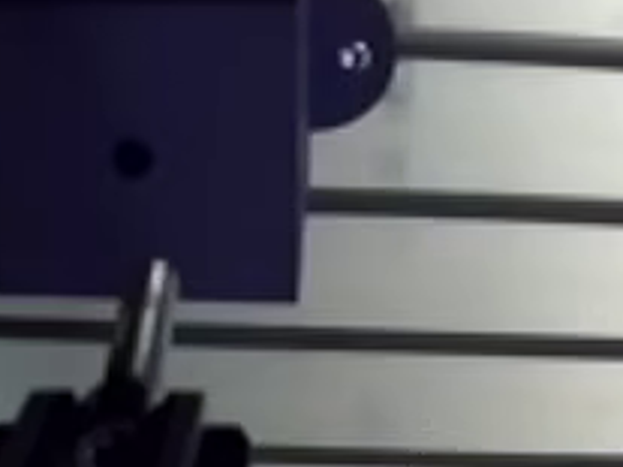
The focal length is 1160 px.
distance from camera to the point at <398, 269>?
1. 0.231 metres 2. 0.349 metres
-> 2.
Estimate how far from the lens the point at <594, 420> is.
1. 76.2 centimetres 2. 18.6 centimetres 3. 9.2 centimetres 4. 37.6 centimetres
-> 4.
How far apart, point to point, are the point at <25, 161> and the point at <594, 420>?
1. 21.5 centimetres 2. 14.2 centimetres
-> 1.
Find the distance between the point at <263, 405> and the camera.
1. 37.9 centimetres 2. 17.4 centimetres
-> 1.
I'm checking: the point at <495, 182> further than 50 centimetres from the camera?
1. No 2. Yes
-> 1.
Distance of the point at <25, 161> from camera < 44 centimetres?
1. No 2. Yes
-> 2.
